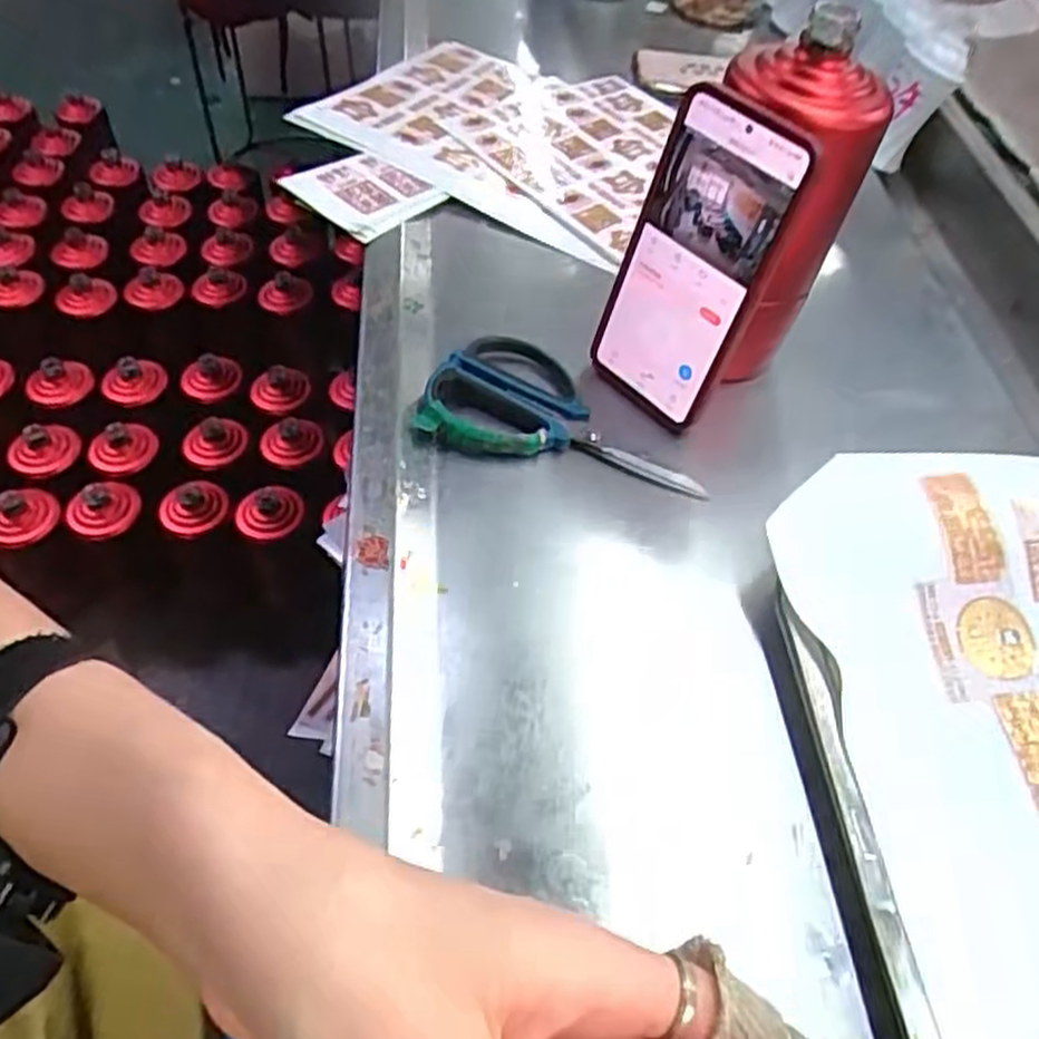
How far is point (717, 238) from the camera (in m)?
0.46
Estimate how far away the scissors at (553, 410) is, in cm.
49.1
